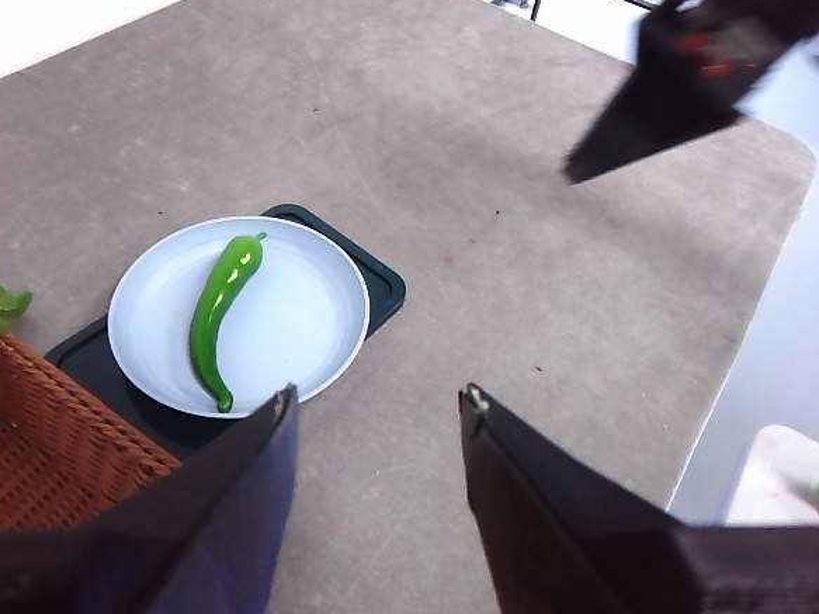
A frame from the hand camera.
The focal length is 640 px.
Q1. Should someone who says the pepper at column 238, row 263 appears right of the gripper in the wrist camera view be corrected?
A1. yes

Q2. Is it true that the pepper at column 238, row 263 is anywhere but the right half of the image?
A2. yes

